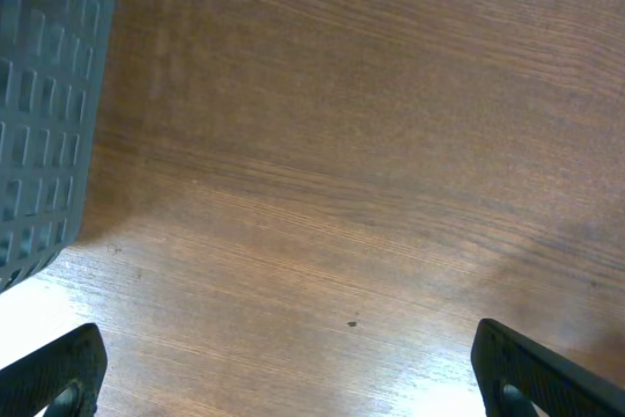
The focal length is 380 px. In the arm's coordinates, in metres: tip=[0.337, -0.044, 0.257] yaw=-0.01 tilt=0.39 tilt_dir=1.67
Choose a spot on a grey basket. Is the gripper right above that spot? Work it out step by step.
Grey basket: at (14, 51)
Going straight down, the gripper lands at: (302, 226)
Gap right in the picture ~ -0.174 m
Gap up in the picture ~ 0.117 m
Picture right, in the arm's axes = (cos(yaw), sin(yaw)) = (cos(-0.01), sin(-0.01)) = (1.000, -0.010)
Picture up, in the arm's axes = (-sin(yaw), cos(yaw)) = (0.010, 1.000)
Move = gap right * picture right + gap up * picture up = -0.174 * (1.000, -0.010) + 0.117 * (0.010, 1.000) = (-0.173, 0.119) m
Goal = tip + move = (0.337, -0.044) + (-0.173, 0.119) = (0.164, 0.075) m
Distance to move = sqrt((-0.173)**2 + 0.119**2) = 0.210 m
Lined up (within 0.02 m)? 0.210 >= 0.02, so no
